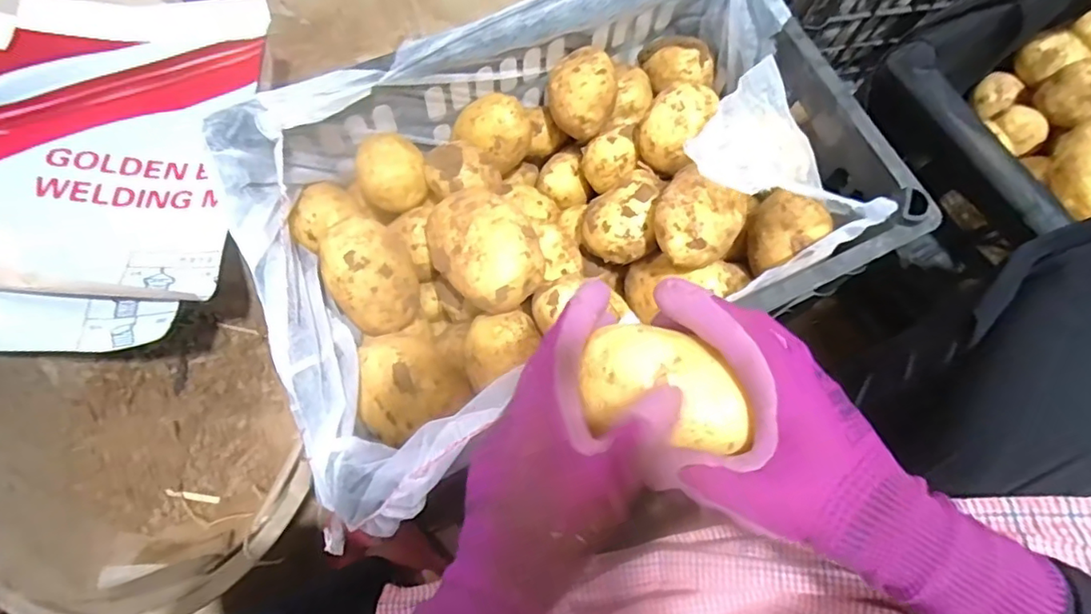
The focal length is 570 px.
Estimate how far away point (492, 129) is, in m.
0.525
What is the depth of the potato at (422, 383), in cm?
47.4
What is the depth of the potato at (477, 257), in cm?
47.3
